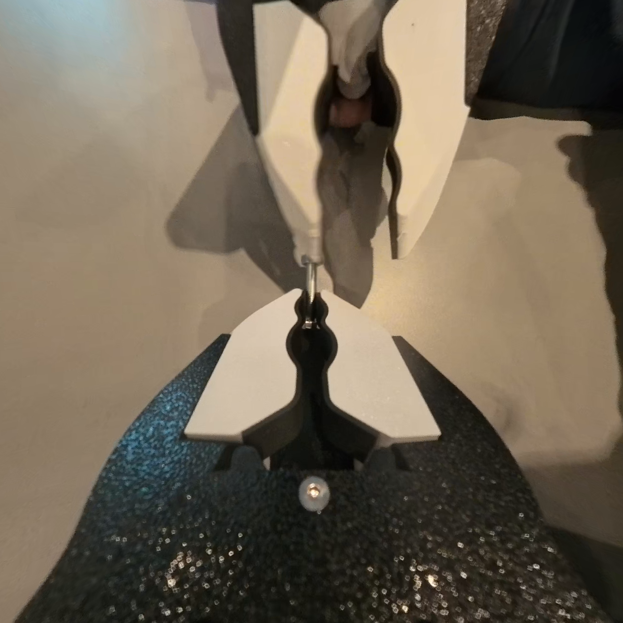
Does the camera see pixel x=187, y=93 from a shorter distance than pixel x=62, y=227? Reply YES or NO.
Answer: NO
what depth is pixel x=48, y=379 at
Use millimetres.
Answer: 128 millimetres
What's the camera's distance to the silver nut at x=311, y=324, in millimetres?
Answer: 133 millimetres
Give the depth of pixel x=446, y=403 relative to the camera. Use millimetres.
Answer: 72 millimetres
